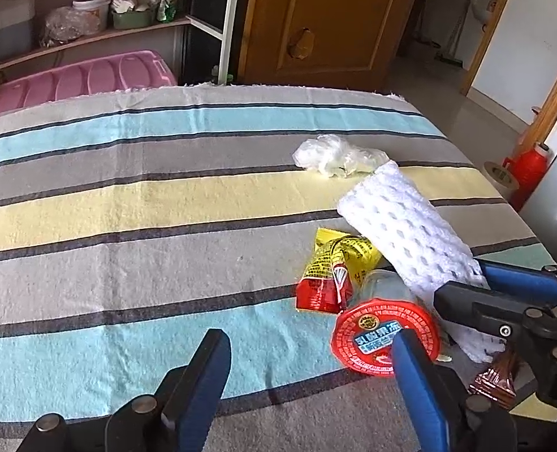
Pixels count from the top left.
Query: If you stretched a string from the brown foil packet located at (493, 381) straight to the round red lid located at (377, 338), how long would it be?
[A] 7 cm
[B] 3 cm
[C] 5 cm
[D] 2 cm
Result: A
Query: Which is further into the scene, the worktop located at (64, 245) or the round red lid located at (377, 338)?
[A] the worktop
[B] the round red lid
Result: A
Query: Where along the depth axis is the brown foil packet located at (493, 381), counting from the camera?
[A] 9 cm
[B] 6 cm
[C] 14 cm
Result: C
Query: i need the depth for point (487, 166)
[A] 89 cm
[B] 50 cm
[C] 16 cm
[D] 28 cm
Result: A
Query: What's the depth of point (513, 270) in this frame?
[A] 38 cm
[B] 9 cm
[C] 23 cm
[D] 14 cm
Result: D
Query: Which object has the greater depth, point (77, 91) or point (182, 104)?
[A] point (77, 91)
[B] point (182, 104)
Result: A
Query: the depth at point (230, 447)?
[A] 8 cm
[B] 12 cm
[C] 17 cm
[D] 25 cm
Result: B
